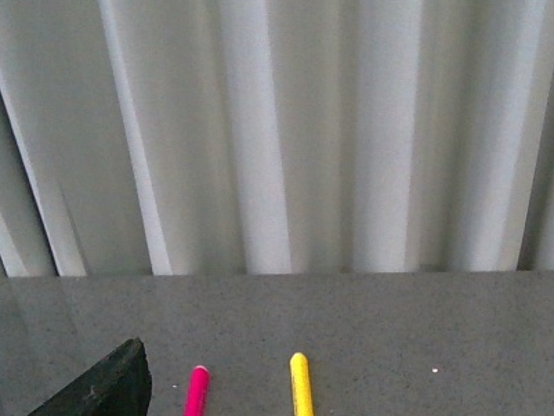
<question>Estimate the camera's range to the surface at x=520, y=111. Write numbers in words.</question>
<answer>Five hundred forty millimetres</answer>
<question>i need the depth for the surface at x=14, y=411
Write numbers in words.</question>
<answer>Four hundred ninety-two millimetres</answer>
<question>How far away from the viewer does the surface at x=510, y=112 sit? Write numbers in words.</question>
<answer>Five hundred forty-eight millimetres</answer>
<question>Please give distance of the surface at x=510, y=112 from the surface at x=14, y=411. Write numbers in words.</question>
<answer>Five hundred forty-seven millimetres</answer>
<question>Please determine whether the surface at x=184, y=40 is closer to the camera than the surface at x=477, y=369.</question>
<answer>No</answer>
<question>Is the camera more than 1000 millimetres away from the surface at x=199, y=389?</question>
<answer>No</answer>
